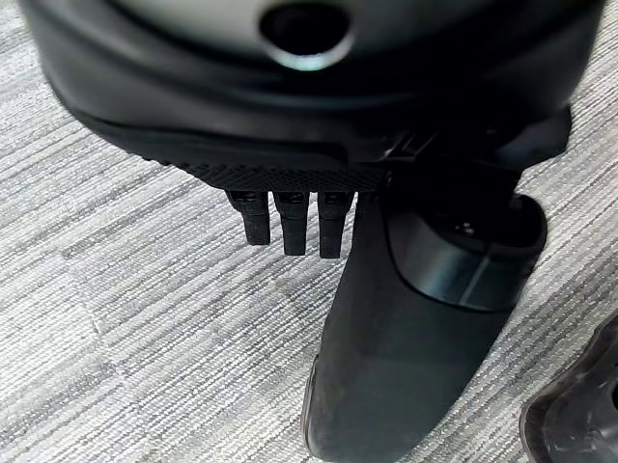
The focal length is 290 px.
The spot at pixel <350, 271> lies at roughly 3.1 in from the camera.
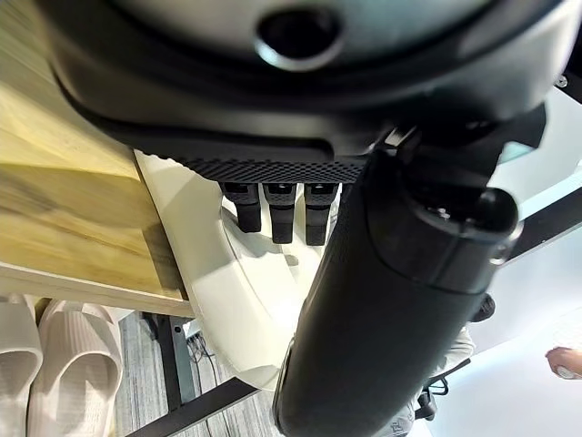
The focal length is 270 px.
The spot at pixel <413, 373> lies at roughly 2.6 in from the camera.
